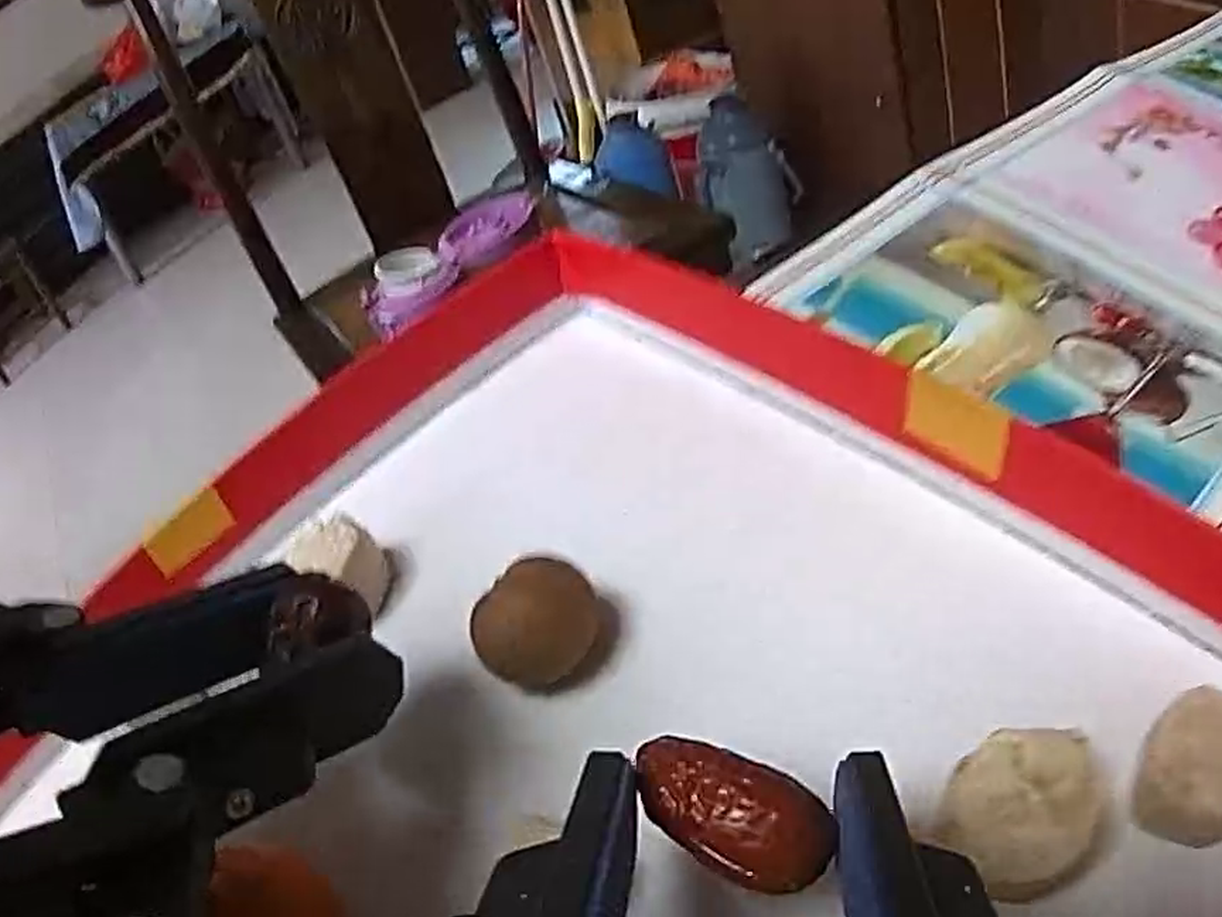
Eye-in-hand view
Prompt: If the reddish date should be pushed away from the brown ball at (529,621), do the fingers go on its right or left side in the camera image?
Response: left

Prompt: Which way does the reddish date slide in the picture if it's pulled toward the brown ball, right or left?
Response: left

